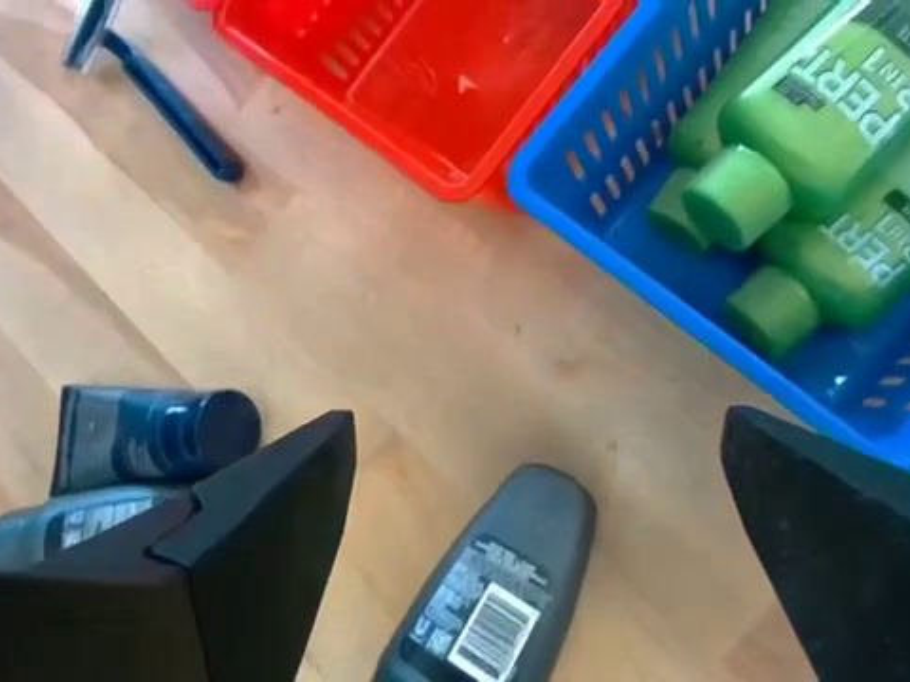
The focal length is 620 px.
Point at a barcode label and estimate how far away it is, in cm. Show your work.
Position in the image: (484, 654)
Edge pixels: (467, 621), (520, 650)
Apparent span = √((520 - 467)² + (650 - 621)²) = 60 px
Real span ≈ 1.6 cm
Depth = focal length × real span / apparent span = 620 × 1.6 / 60 = 16.5 cm
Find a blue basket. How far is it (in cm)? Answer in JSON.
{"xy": [897, 387], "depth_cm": 15.2}
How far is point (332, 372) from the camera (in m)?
0.225
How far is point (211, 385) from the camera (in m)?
0.239
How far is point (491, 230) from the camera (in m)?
0.216
